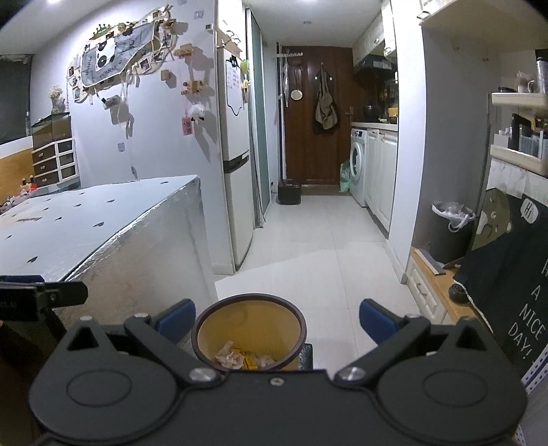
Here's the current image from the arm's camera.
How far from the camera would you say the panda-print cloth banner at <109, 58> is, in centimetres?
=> 102.2
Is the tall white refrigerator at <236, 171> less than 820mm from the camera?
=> nope
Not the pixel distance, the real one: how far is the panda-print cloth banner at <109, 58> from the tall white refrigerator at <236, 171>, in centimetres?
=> 117.7
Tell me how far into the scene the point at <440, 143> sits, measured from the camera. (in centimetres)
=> 105.0
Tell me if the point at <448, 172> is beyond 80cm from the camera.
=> yep
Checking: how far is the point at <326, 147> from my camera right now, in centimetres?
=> 319.5
